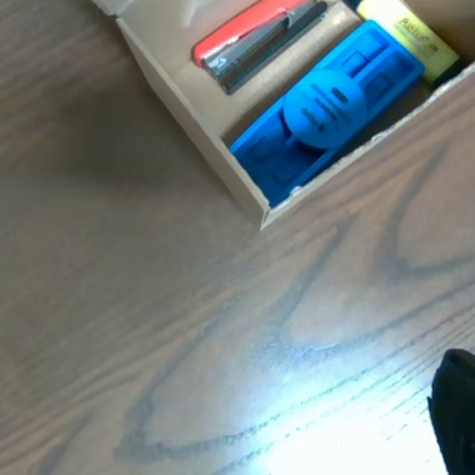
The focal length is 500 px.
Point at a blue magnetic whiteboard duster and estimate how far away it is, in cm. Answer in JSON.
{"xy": [295, 139], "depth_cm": 32.2}
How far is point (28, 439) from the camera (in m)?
0.331
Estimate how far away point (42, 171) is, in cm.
36.1
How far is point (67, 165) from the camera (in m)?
0.360
